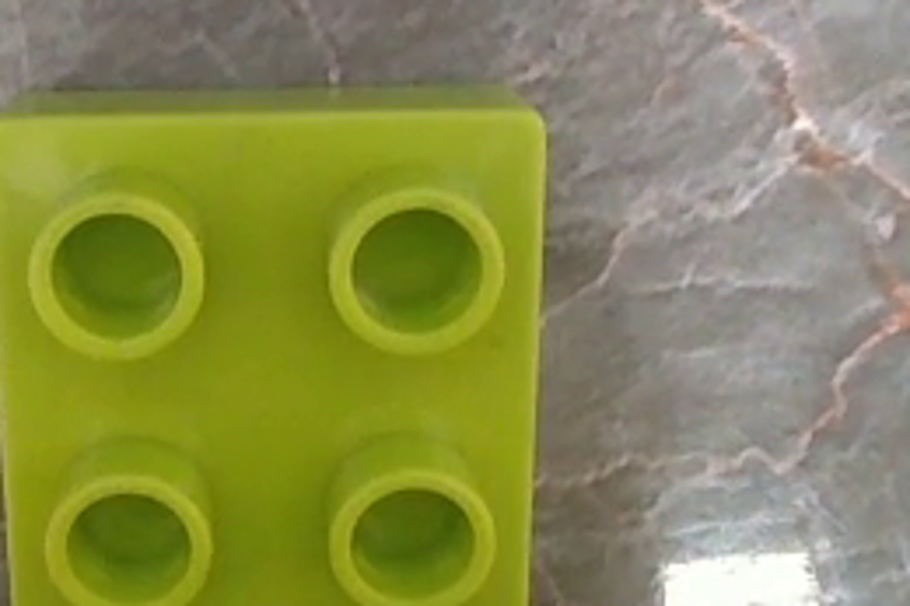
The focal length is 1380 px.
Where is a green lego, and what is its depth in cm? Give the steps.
Pixel: (267, 295)
Opposite edges: (12, 574), (526, 574)
Size in pixels = 526 - 12 = 514 px
Actual size ≈ 3.1 cm
Distance from the camera = focal length * actual size / size in pixels = 1380 * 3.1 / 514 = 8.3 cm
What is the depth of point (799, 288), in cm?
8.9
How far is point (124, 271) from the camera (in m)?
0.077
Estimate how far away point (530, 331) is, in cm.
7.8
